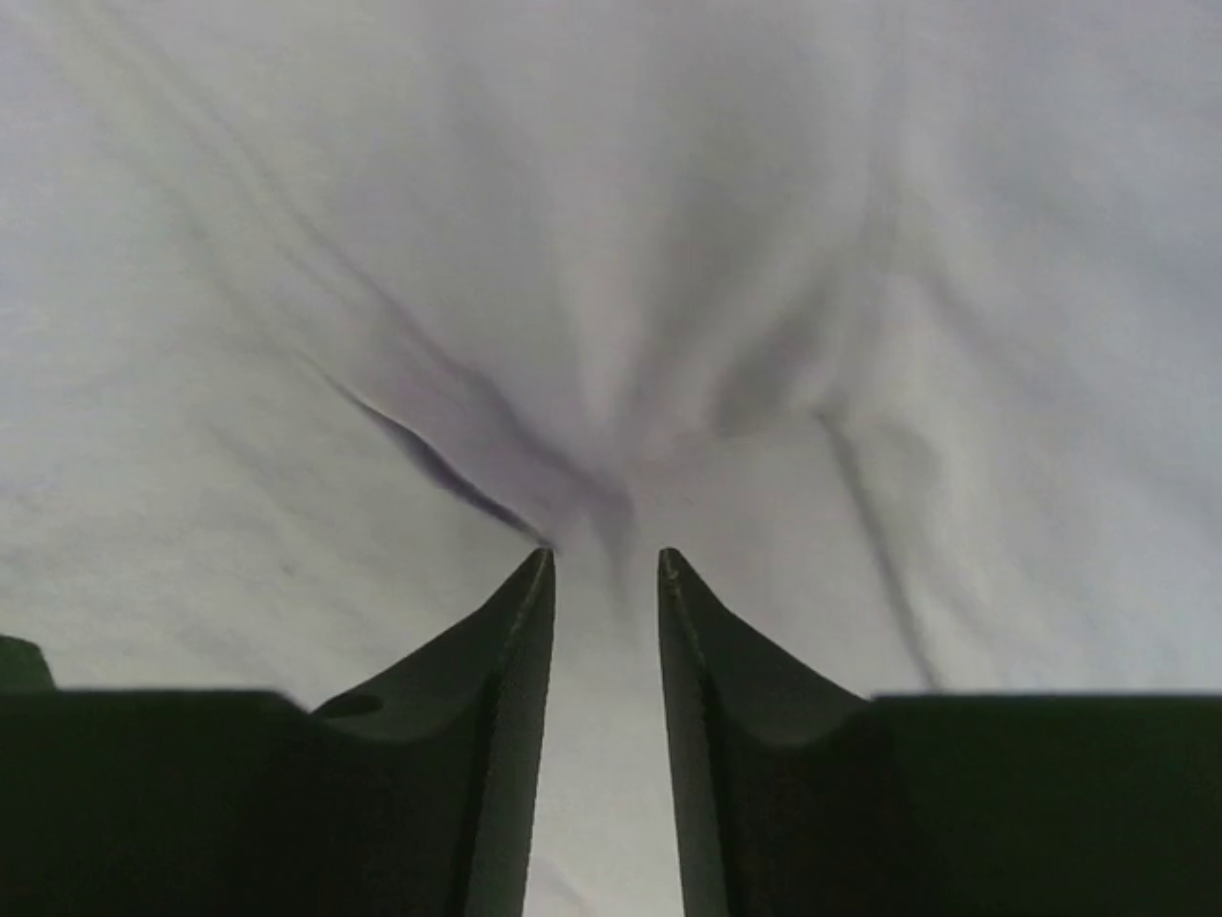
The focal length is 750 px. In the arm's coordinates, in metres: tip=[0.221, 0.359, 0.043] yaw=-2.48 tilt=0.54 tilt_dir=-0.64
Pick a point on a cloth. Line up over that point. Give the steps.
Cloth: at (812, 295)
Going straight down, the gripper lands at: (624, 511)
Offset right in the image ≈ 0.037 m
Offset up in the image ≈ 0.050 m
Image right, in the arm's axes = (cos(yaw), sin(yaw)) = (cos(-2.48), sin(-2.48)) = (-0.789, -0.614)
Image up, in the arm's axes = (-sin(yaw), cos(yaw)) = (0.614, -0.789)
Move = offset right × image right + offset up × image up = 0.037 × (-0.789, -0.614) + 0.050 × (0.614, -0.789) = (0.002, -0.062) m
Goal = tip + move = (0.221, 0.359) + (0.002, -0.062) = (0.223, 0.297) m
Length of the move = √(0.002² + (-0.062)²) = 0.062 m
Lined up before the move (within 0.02 m)? 0.062 ≥ 0.02, so no
